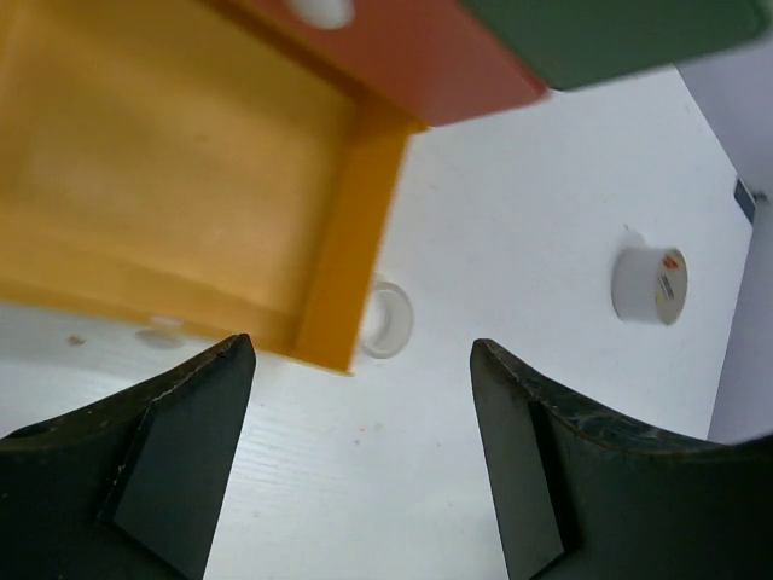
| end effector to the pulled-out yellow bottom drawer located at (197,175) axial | 0.13 m. |
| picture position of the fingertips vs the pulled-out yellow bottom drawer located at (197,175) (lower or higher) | Lower. |
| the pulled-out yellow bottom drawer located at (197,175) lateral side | Left. |
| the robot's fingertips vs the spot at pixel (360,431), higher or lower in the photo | Higher. |
